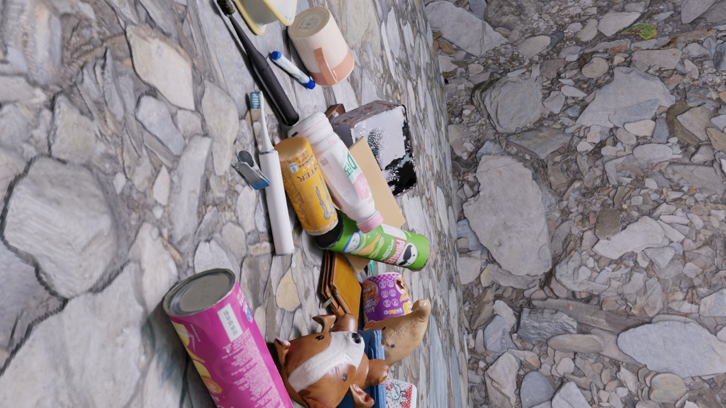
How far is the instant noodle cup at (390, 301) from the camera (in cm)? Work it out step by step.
Edges: (364, 315), (413, 303)
Real size ≈ 10.1 cm
Size in the image = sqrt((413 - 364)^2 + (315 - 303)^2) = 50 px
Focal length ≈ 520 px
Distance from the camera = focal length * real size / size in the image = 520 * 10.1 / 50 = 105.0 cm
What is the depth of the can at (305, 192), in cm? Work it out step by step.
Edges: (286, 138), (324, 233)
Real size ≈ 15.1 cm
Size in the image = sqrt((324 - 286)^2 + (233 - 138)^2) = 102 px
Distance from the camera = focal length * real size / size in the image = 520 * 15.1 / 102 = 77.0 cm
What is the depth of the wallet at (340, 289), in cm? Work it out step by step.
Edges: (344, 255), (338, 316)
Real size ≈ 10.6 cm
Size in the image = sqrt((344 - 338)^2 + (316 - 255)^2) = 61 px
Distance from the camera = focal length * real size / size in the image = 520 * 10.6 / 61 = 90.4 cm
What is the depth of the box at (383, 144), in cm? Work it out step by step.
Edges: (376, 100), (395, 195)
Real size ≈ 18.8 cm
Size in the image = sqrt((395 - 376)^2 + (195 - 100)^2) = 97 px
Distance from the camera = focal length * real size / size in the image = 520 * 18.8 / 97 = 100.8 cm
